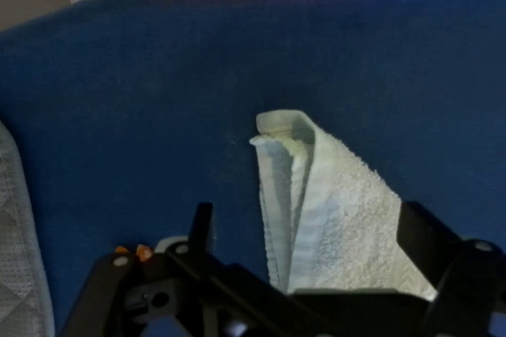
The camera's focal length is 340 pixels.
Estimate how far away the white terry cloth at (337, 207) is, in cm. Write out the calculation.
Physical span ~ 9.0 cm
Opposite edges: (262, 218), (400, 198)
Span in pixels = sqrt((400 - 262)**2 + (218 - 198)**2) = 139 px
Depth = focal length * physical span / span in pixels = 340 * 9.0 / 139 = 22.0 cm
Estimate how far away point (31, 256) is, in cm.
24.8
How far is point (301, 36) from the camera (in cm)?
20.5
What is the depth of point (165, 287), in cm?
11.3
